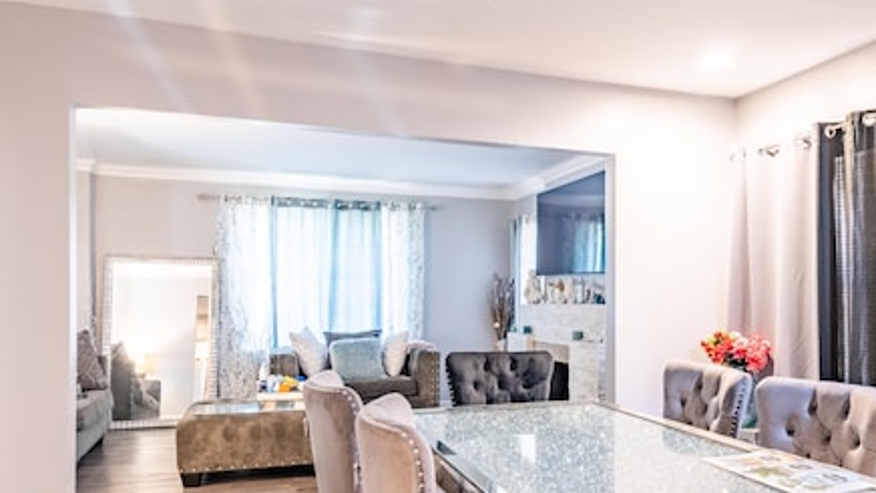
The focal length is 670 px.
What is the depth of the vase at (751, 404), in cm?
379.7
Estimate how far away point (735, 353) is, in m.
3.609
